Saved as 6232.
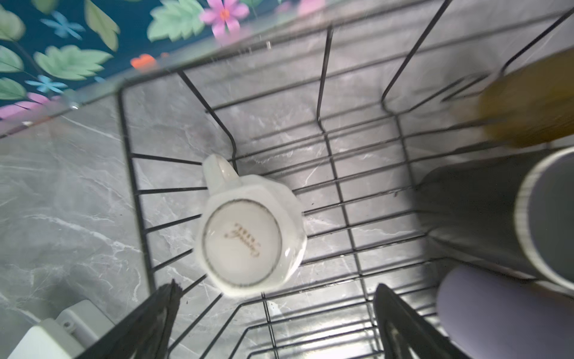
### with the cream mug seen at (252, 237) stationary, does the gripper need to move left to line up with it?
Yes.

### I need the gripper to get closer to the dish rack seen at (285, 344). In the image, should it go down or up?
Down.

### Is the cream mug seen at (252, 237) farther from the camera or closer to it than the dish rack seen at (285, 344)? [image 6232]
Closer.

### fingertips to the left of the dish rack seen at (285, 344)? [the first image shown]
Yes.

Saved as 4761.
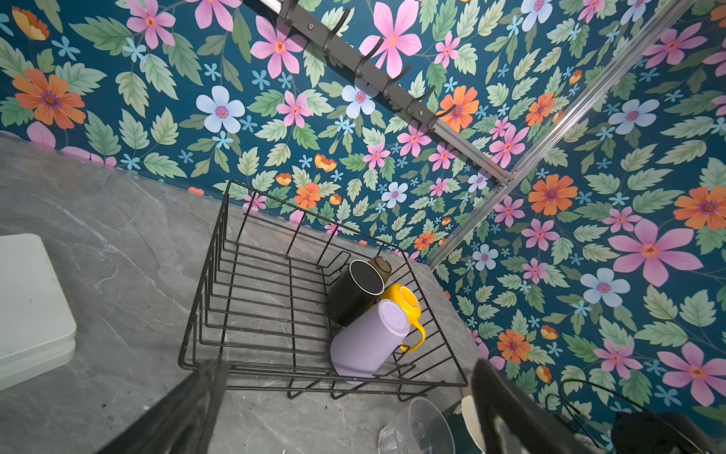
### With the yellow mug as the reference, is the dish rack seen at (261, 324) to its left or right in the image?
Left.

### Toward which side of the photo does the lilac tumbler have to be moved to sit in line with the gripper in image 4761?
Left.

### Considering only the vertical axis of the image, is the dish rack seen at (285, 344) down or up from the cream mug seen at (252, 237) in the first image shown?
Down.

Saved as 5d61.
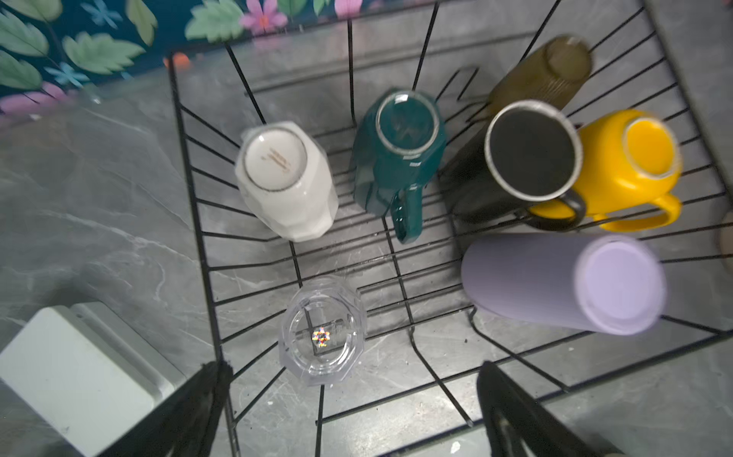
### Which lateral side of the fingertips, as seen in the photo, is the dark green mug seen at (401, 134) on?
Right.

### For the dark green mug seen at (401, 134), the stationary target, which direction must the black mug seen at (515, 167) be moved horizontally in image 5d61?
Left.

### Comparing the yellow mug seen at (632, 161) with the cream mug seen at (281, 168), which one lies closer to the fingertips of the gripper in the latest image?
The cream mug.

